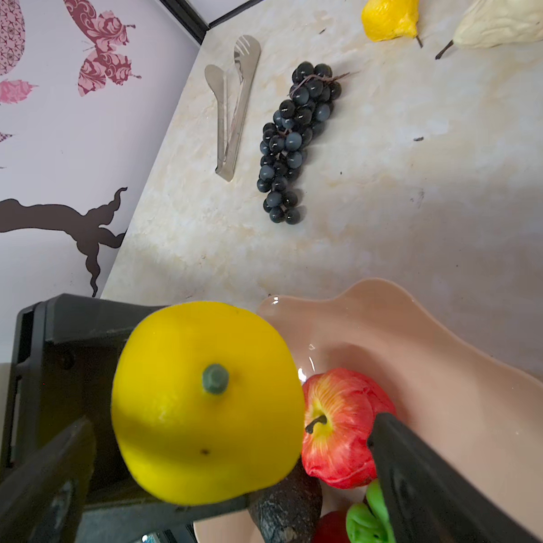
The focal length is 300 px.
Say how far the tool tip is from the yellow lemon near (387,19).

38.5 cm

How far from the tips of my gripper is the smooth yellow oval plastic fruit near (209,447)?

1.4 cm

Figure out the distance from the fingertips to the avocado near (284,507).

14.1 cm

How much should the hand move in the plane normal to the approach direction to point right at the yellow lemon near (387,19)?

right 16.3 cm / up 15.1 cm

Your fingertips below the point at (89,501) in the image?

no

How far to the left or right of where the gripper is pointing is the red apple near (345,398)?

right 7.5 cm

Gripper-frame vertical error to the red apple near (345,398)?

down 7.7 cm

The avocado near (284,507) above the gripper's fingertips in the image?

no

